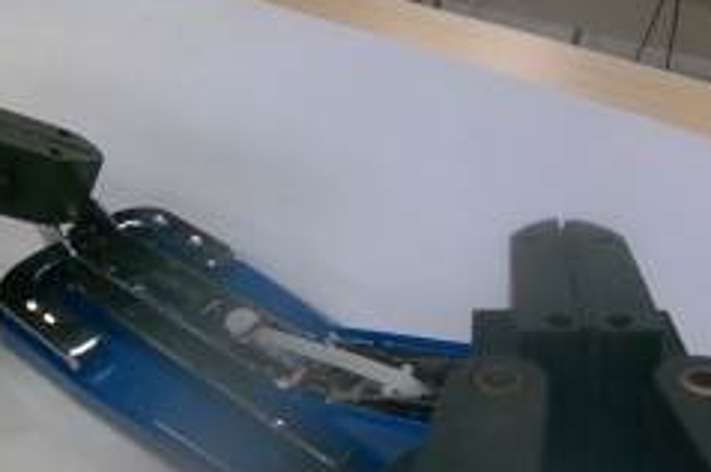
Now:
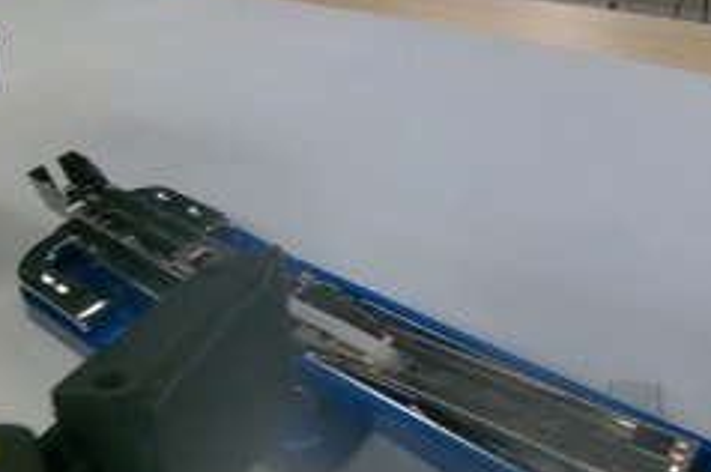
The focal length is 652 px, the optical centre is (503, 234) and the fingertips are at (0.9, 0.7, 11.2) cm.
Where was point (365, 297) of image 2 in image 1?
[390, 340]
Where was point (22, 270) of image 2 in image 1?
[2, 292]
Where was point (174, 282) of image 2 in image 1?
[193, 339]
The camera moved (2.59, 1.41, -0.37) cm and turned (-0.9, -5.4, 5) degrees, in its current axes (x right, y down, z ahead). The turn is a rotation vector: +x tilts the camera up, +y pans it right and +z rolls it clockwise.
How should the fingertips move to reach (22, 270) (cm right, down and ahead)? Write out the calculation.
Match in image 1: (2, 292)
Lens distortion: small
Corrected for the turn = (2, 292) rotated by (0.9, 5.4, -5) degrees = (100, 316)
Parallax in x = 100 − 22 = 78 px
Pixels from centre = 100 − 503 = -403 px
Depth = (focal length × move right − pixels from centre × move ahead) ÷ parallax = (652 × 2.59 − (-403) × (-0.37)) ÷ 78 = (1688.68 − 149.11) ÷ 78 = 1539.57 ÷ 78 = 19.7 cm
Right of the camera ≈ -14.7 cm
Down from the camera ≈ 1.1 cm
From the fingertips = (right, down, depth) − fingertips = (-14.7, 1.1, 19.7) − (0.9, 0.7, 11.2) = (-15.6, 0.4, 8.5) cm
Between the fingers? no
